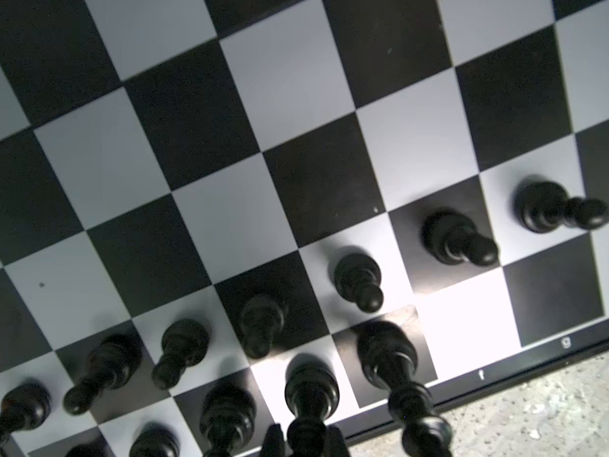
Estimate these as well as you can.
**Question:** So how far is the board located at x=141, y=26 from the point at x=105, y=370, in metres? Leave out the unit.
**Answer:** 0.101

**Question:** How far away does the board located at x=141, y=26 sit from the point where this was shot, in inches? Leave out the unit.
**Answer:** 3.9

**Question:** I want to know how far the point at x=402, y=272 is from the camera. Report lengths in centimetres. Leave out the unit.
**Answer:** 11.3

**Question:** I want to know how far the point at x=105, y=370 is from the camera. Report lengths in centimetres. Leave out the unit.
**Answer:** 10.6

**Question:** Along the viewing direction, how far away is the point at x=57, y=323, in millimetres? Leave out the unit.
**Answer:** 113

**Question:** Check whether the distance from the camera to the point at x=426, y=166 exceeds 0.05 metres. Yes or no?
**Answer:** yes

